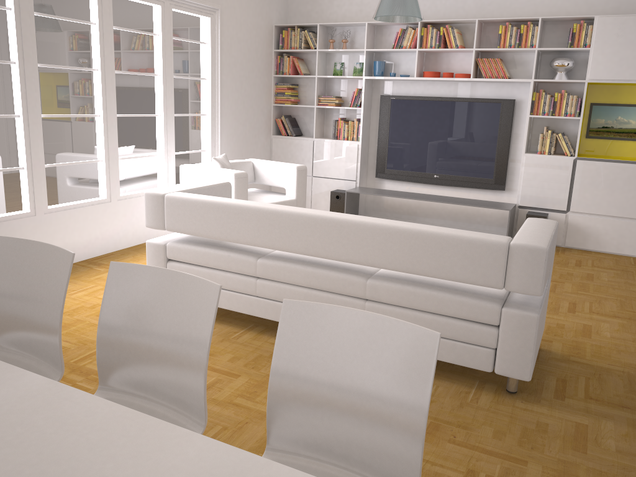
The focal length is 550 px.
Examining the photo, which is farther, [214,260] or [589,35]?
[589,35]

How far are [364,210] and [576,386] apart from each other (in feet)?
15.3

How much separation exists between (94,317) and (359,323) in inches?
110

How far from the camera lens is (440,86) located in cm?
680

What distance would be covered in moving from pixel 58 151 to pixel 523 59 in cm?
503

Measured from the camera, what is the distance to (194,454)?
48.5 inches

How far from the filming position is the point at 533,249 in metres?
2.72

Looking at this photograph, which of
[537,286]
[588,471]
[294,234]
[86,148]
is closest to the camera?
[588,471]

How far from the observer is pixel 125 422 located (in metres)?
1.34

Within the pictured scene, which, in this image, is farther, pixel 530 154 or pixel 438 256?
pixel 530 154

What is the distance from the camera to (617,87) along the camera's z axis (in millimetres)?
5967

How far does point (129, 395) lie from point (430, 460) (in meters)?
1.31

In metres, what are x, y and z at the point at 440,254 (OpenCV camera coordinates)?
(0.65, 0.15, 2.94)

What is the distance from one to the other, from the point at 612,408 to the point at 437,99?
15.2 ft

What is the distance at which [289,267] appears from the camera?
3.39 metres

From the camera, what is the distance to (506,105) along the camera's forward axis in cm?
643

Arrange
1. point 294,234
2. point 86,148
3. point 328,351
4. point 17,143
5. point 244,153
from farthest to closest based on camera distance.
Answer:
point 244,153 > point 86,148 > point 17,143 > point 294,234 > point 328,351

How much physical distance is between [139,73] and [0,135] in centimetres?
158

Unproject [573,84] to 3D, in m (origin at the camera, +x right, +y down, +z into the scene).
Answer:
(2.85, -1.59, 6.15)

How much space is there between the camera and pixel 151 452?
123 cm

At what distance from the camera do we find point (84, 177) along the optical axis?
5.00 m

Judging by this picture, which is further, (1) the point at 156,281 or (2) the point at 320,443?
(1) the point at 156,281

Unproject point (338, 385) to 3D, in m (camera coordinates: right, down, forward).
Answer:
(0.06, 0.45, 1.55)
